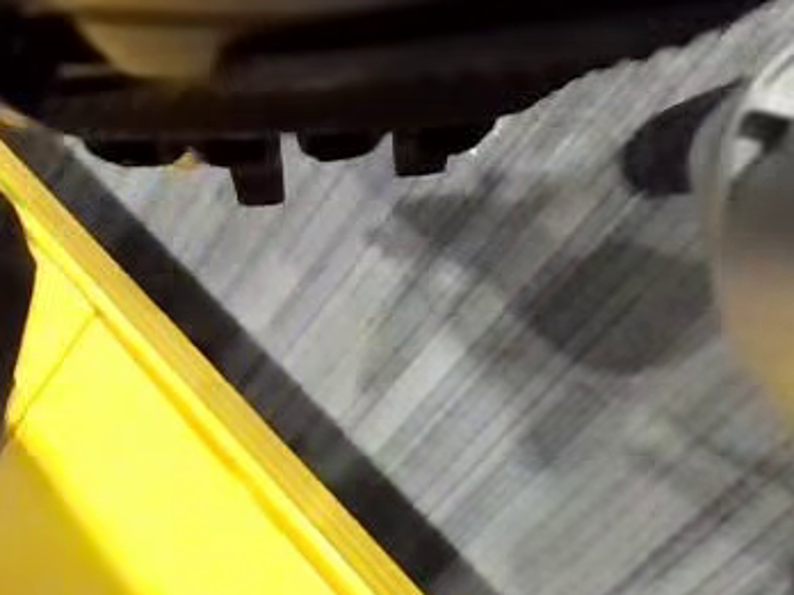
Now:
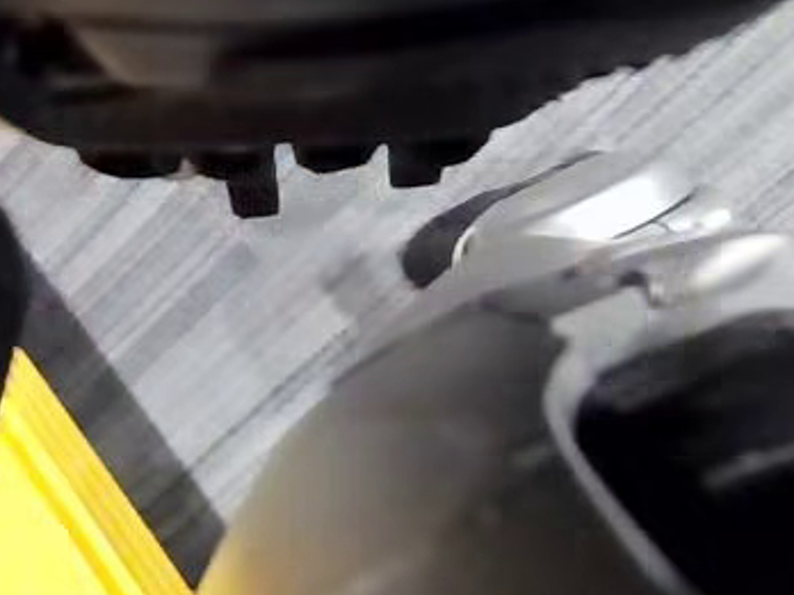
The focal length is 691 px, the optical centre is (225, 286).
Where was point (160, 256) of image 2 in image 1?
[479, 401]
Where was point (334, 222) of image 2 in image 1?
[713, 353]
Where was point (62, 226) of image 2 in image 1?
[352, 373]
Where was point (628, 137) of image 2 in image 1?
out of view
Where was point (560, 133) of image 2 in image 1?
out of view
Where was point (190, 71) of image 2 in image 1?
on the gripper
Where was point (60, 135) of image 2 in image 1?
on the gripper
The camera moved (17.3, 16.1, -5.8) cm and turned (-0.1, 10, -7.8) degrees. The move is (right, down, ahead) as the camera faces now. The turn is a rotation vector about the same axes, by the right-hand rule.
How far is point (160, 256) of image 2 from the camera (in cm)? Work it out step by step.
Same point in image 1: (479, 401)
Lens distortion: small
Corrected for the turn = (479, 401) rotated by (0.1, -10, 7.8) degrees = (333, 419)
Parallax in x = 333 - 160 = 173 px
Pixels from centre = 333 - 225 = 108 px
Depth = (focal length * move right - pixels from centre * move ahead) / parallax = (691 * 17.3 - 108 * (-5.8)) / 173 = (11954.3 - (-626.4)) / 173 = 12580.7 / 173 = 72.7 cm
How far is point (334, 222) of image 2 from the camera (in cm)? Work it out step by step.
Same point in image 1: (713, 353)
Lens distortion: small
Corrected for the turn = (713, 353) rotated by (0.1, -10, 7.8) degrees = (539, 397)
Parallax in x = 539 - 334 = 205 px
Pixels from centre = 539 - 225 = 314 px
Depth = (focal length * move right - pixels from centre * move ahead) / parallax = (691 * 17.3 - 314 * (-5.8)) / 205 = (11954.3 - (-1821.2)) / 205 = 13775.5 / 205 = 67.2 cm
